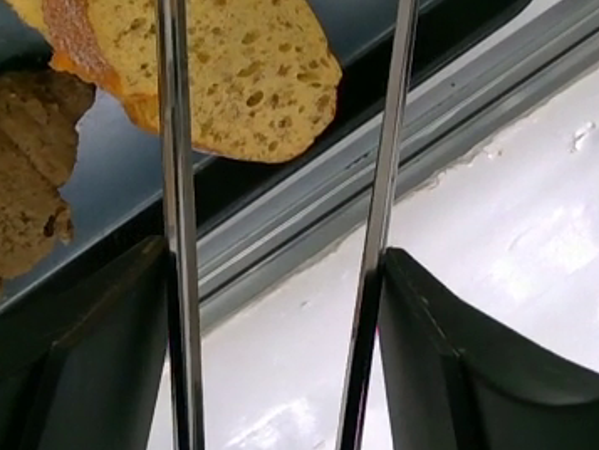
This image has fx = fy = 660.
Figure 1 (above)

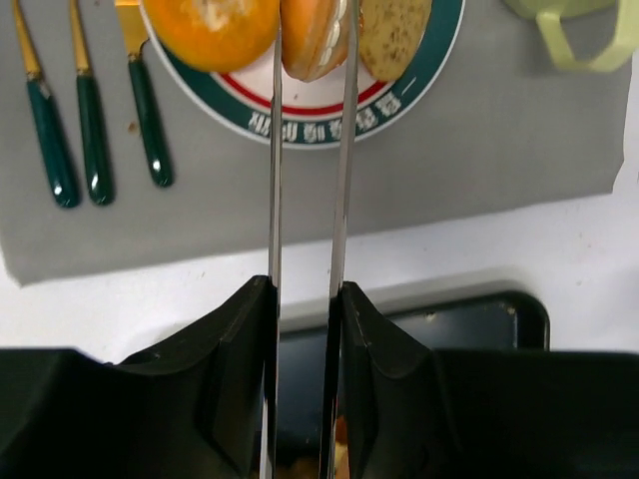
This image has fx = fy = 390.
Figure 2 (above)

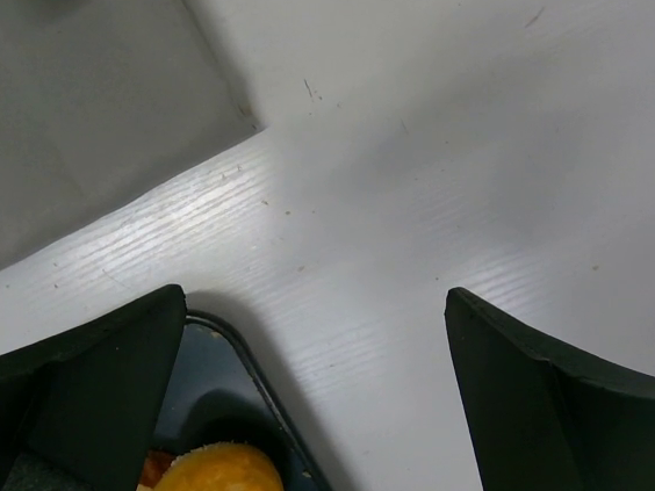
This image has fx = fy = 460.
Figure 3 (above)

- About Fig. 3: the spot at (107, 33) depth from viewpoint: 22.9cm
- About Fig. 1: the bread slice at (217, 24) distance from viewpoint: 21.4cm
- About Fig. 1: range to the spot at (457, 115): 33.7cm
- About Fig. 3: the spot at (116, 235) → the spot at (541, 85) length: 25.1cm
